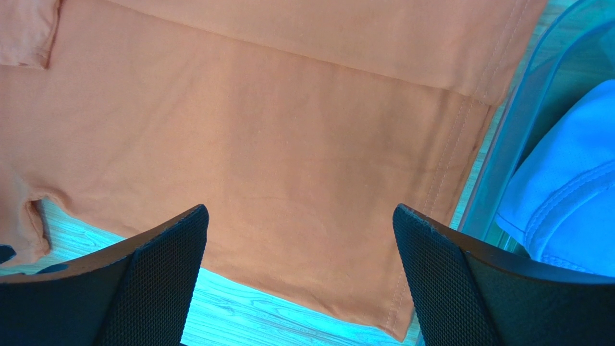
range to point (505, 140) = 0.221 metres
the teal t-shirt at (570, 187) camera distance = 0.182 metres
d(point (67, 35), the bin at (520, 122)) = 0.391 metres
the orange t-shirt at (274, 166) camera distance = 0.263 metres
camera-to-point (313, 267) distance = 0.272 metres
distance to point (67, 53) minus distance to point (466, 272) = 0.207 metres
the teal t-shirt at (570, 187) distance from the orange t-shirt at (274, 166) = 0.201 metres
